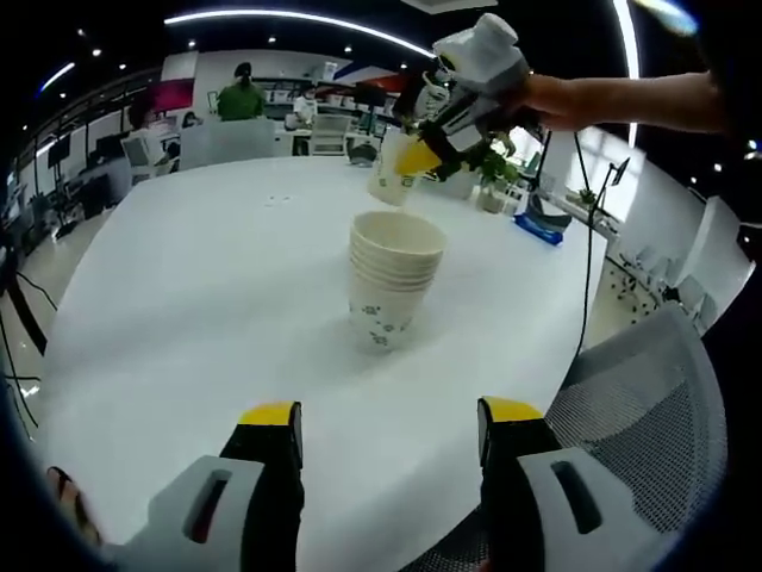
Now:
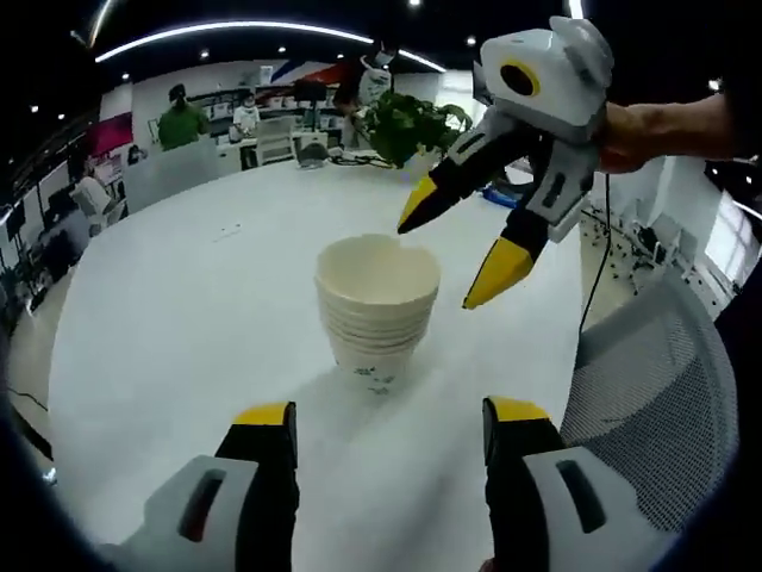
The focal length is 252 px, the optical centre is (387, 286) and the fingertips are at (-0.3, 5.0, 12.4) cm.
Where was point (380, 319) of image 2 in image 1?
[393, 261]
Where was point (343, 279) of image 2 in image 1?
[372, 229]
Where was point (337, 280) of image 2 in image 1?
[367, 228]
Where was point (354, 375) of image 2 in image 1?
[361, 316]
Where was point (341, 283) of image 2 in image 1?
[370, 230]
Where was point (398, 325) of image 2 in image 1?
[405, 268]
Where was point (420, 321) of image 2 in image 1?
[424, 271]
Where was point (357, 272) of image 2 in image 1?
[384, 227]
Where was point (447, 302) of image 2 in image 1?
[454, 291]
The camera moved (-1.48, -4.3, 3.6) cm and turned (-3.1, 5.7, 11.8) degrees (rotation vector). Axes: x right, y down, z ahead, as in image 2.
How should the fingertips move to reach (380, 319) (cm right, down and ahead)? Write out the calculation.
Same point in image 1: (393, 261)
Lens distortion: small
With the camera's turn undone = (393, 261) rotated by (3.1, -5.7, -11.8) degrees = (361, 249)
Shift in y = 249 − 319 = -70 px
Pixels from centre = 249 − 286 = -37 px
Depth = (focal length × move down − pixels from centre × move ahead) / shift = (252 × (-4.3) − (-37) × 3.6) / (-70) = (-1083.6 − (-133.2)) / (-70) = -950.4 / (-70) = 13.6 cm
Right of the camera = (x − centre x) × depth / focal length = (380 − 387) × 13.6 / 252 = -0.4 cm
Down from the camera = (y − centre y) × depth / focal length = (319 − 286) × 13.6 / 252 = 1.8 cm
Offset = (right, down, depth) − fingertips = (-0.4, 1.8, 13.6) − (-0.3, 5.0, 12.4) = (-0.1, -3.2, 1.2) cm
Between the fingers? no
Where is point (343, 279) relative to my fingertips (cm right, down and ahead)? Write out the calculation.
Same point in image 1: (372, 229)
Lens distortion: small
With the camera's turn undone = (372, 229) rotated by (3.1, -5.7, -11.8) degrees = (333, 221)
Shift in y = 221 − 279 = -58 px
Pixels from centre = 221 − 286 = -65 px
Depth = (focal length × move down − pixels from centre × move ahead) / shift = (252 × (-4.3) − (-65) × 3.6) / (-58) = (-1083.6 − (-234)) / (-58) = -849.6 / (-58) = 14.6 cm
Right of the camera = (x − centre x) × depth / focal length = (343 − 387) × 14.6 / 252 = -2.5 cm
Down from the camera = (y − centre y) × depth / focal length = (279 − 286) × 14.6 / 252 = -0.4 cm
Offset = (right, down, depth) − fingertips = (-2.5, -0.4, 14.6) − (-0.3, 5.0, 12.4) = (-2.2, -5.4, 2.2) cm
Between the fingers? no
